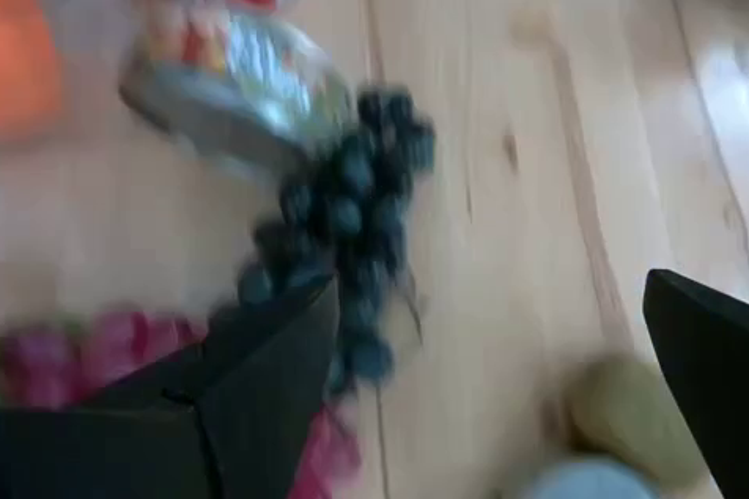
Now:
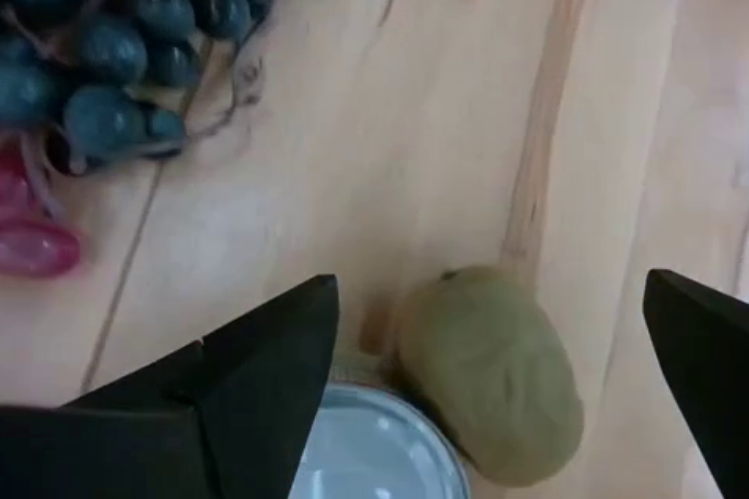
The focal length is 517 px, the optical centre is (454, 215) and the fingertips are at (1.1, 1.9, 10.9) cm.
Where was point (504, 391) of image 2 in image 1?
[663, 435]
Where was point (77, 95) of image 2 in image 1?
[354, 353]
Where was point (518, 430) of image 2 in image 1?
[681, 454]
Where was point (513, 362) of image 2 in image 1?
[666, 416]
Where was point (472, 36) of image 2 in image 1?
[529, 197]
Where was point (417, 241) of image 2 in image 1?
[550, 348]
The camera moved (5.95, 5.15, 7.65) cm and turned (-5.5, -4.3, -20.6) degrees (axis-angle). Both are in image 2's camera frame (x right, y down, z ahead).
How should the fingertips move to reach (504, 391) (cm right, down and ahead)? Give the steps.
Match in image 1: (663, 435)
Lens distortion: small
With the camera's turn undone = (663, 435) rotated by (5.5, 4.3, 20.6) degrees = (617, 449)
Parallax in x = 617 - 504 = 113 px
Pixels from centre = 617 - 454 = 163 px
Depth = (focal length * move right - pixels from centre * move ahead) / parallax = (517 * 5.95 - 163 * 7.65) / 113 = (3076.15 - 1246.95) / 113 = 1829.2 / 113 = 16.2 cm
Right of the camera = (x - centre x) * depth / focal length = (504 - 454) * 16.2 / 517 = 1.6 cm
Down from the camera = (y - centre y) * depth / focal length = (391 - 215) * 16.2 / 517 = 5.5 cm
Offset = (right, down, depth) - fingertips = (1.6, 5.5, 16.2) - (1.1, 1.9, 10.9) = (0.5, 3.6, 5.3) cm
Would closing now pinch that exact spot? no
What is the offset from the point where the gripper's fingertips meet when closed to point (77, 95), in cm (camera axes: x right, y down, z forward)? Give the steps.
Match in image 1: (354, 353)
Lens distortion: small
With the camera's turn undone = (354, 353) rotated by (5.5, 4.3, 20.6) degrees = (362, 265)
Parallax in x = 362 - 77 = 285 px
Pixels from centre = 362 - 454 = -92 px
Depth = (focal length * move right - pixels from centre * move ahead) / parallax = (517 * 5.95 - (-92) * 7.65) / 285 = (3076.15 - (-703.8)) / 285 = 3779.95 / 285 = 13.3 cm
Right of the camera = (x - centre x) * depth / focal length = (77 - 454) * 13.3 / 517 = -9.7 cm
Down from the camera = (y - centre y) * depth / focal length = (95 - 215) * 13.3 / 517 = -3.1 cm
Offset = (right, down, depth) - fingertips = (-9.7, -3.1, 13.3) - (1.1, 1.9, 10.9) = (-10.8, -5.0, 2.4) cm
Would closing now pinch that exact spot? no
